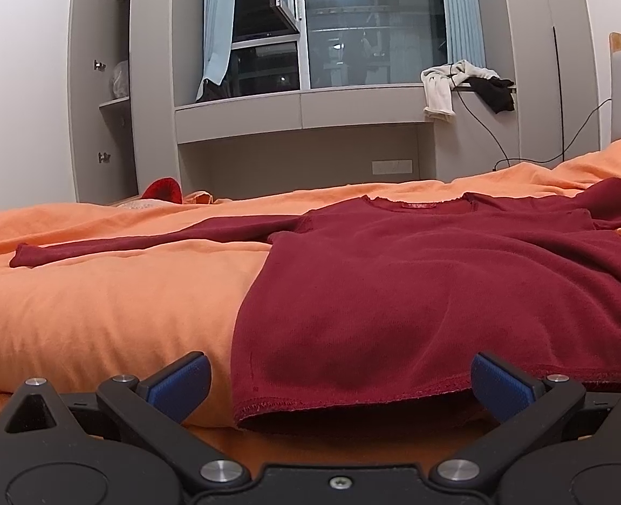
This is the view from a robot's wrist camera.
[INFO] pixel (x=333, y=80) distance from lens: 2.66 m
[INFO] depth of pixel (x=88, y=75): 1.93 m
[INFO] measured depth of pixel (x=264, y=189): 2.57 m
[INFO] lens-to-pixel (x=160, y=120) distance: 2.02 m
